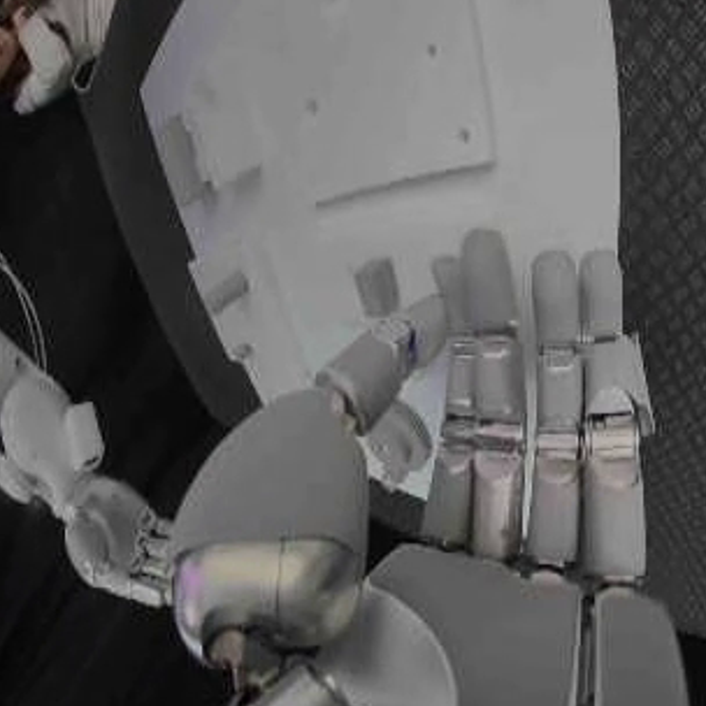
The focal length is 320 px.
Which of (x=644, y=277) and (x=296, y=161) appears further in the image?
(x=296, y=161)

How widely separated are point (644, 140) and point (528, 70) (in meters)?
0.05

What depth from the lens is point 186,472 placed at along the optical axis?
4.142 feet

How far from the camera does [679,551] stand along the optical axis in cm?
12.2

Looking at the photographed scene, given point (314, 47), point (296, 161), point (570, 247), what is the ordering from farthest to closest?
point (296, 161), point (314, 47), point (570, 247)

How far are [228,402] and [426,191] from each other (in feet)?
1.54

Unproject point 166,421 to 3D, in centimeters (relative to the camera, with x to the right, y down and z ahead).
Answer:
(-79.8, 21.9, 122.0)

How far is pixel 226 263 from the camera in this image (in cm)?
26.4

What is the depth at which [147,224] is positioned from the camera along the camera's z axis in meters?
0.39

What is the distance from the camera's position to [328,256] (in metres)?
0.19

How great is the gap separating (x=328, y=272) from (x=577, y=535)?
17.3 centimetres

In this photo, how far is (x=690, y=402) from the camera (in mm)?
92

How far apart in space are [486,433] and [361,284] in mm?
87

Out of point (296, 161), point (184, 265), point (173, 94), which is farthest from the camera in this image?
point (184, 265)

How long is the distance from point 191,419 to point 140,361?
332mm

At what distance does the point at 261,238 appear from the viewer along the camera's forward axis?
231mm

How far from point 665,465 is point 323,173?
23.2 centimetres

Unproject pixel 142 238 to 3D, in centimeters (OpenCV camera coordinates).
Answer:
(-33.1, -14.2, 43.1)

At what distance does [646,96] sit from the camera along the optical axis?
6.5cm

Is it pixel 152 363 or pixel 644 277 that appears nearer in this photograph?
pixel 644 277

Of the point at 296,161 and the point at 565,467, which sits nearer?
the point at 565,467

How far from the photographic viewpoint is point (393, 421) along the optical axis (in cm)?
22.0

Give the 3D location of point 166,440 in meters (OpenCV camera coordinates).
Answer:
(-0.812, 0.284, 1.231)
